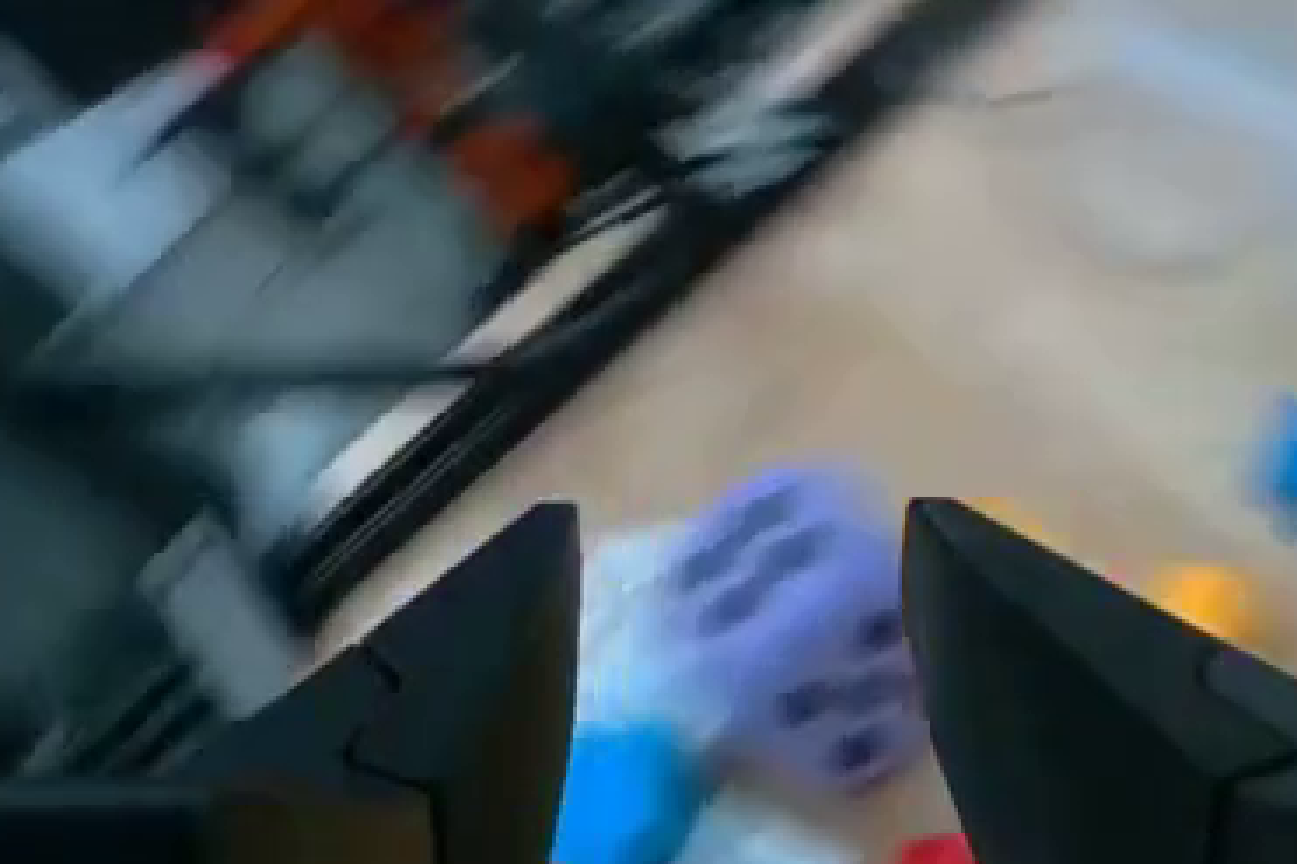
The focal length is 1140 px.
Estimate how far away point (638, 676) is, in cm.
45.2
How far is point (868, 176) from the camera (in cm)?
65.2
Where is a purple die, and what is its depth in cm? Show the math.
Pixel: (781, 603)
Edge pixels: (761, 476), (813, 783)
Span in the image = √((813 − 761)² + (783 − 476)²) = 311 px
True span ≈ 10.1 cm
Depth = focal length × true span ÷ span in the image = 1140 × 10.1 ÷ 311 = 37.0 cm
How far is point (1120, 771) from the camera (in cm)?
6.6
